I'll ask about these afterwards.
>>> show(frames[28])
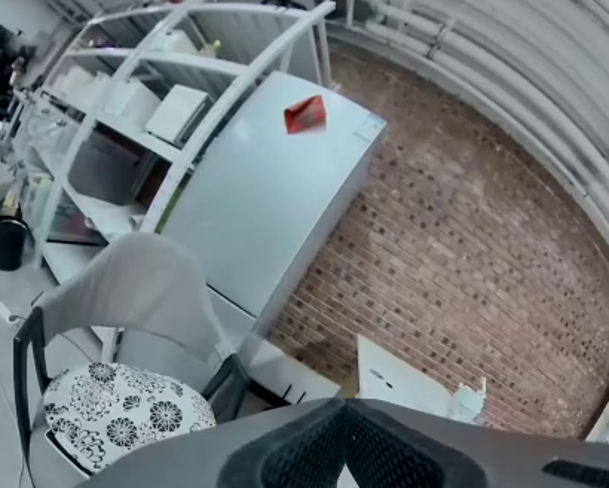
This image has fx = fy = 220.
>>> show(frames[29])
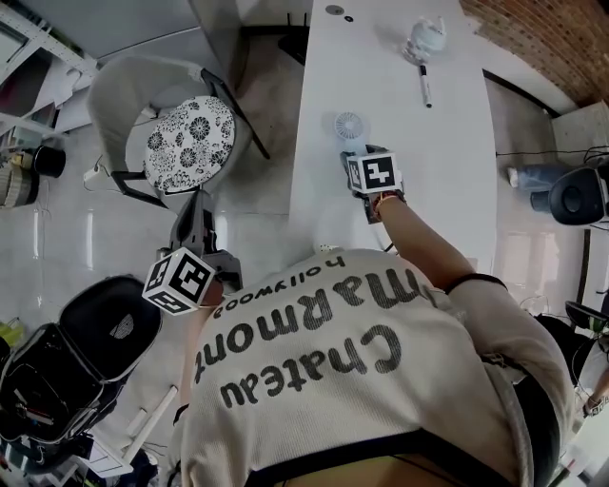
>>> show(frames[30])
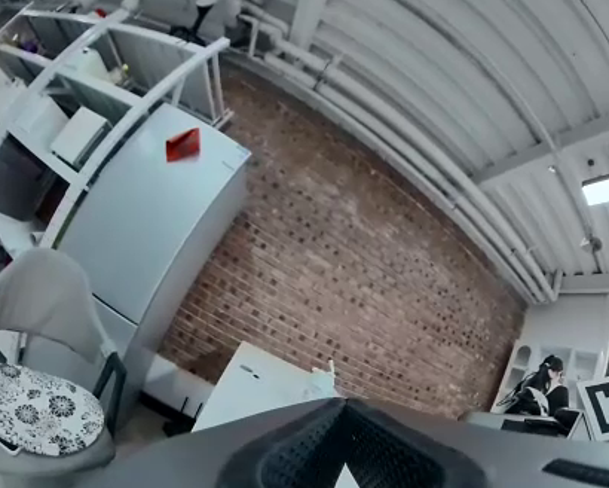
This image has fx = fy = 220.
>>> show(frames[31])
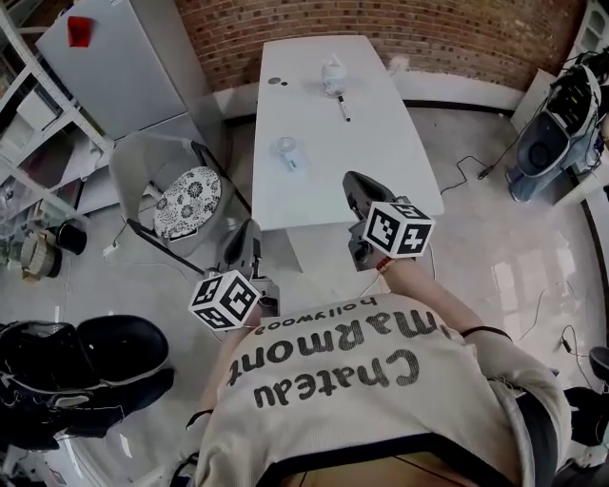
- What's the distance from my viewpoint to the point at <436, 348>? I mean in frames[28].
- about 117 cm
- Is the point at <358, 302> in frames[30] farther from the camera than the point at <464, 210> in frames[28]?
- yes
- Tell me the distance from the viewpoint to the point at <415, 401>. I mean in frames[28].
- about 58 cm
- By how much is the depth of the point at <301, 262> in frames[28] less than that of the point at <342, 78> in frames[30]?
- 47 cm
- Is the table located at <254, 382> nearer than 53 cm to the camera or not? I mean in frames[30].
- no
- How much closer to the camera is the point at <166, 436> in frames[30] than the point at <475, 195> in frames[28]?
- 28 cm
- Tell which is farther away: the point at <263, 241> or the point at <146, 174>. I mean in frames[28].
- the point at <146, 174>
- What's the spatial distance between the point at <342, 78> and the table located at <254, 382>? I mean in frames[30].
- about 190 cm
